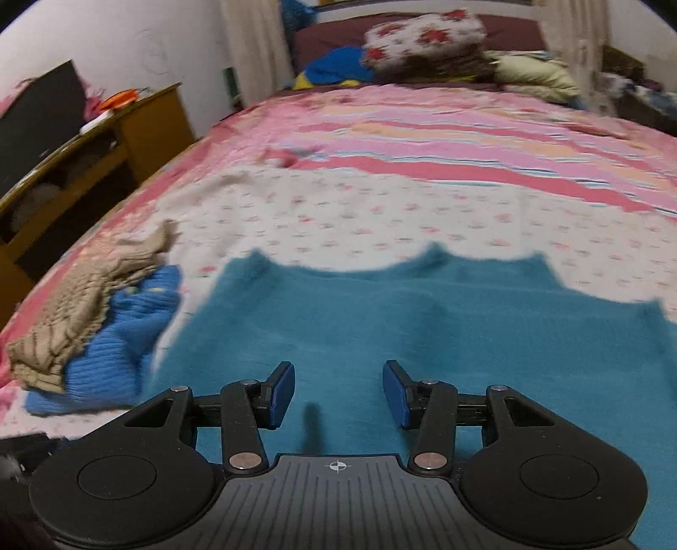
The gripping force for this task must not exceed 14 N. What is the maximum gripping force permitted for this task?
14 N
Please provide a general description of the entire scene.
The photograph shows a bedroom in which a bed with patterned covers fills most of the view, with several fabric items lying on it and pillows heaped at the far end. A piece of wooden furniture stands to the left of the bed against a pale wall. A black gripper extends into the image from the bottom edge.
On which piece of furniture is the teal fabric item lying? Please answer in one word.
Bed
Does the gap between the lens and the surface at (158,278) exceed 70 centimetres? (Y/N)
N
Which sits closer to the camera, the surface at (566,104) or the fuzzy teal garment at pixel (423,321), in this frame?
I'd say the fuzzy teal garment at pixel (423,321).
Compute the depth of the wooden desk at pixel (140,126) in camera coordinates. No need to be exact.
The camera is 98 centimetres from the wooden desk at pixel (140,126).
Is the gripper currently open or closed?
The gripper is open.
